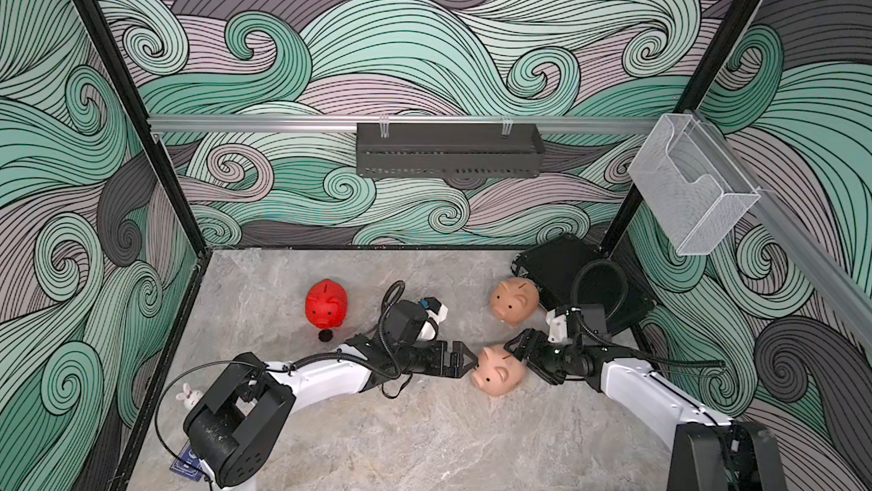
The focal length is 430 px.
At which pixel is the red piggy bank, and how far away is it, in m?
(327, 306), 1.003 m
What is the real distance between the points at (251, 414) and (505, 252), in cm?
93.3
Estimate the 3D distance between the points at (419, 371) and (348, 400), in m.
0.23
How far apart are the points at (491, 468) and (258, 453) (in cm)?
53.7
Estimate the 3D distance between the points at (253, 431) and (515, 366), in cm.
58.8
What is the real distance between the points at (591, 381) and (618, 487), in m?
0.31
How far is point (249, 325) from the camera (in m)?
1.07
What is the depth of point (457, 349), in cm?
78.0
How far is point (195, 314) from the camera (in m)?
1.09
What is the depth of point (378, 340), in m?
0.72
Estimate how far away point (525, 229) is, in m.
1.24
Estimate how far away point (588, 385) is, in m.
0.67
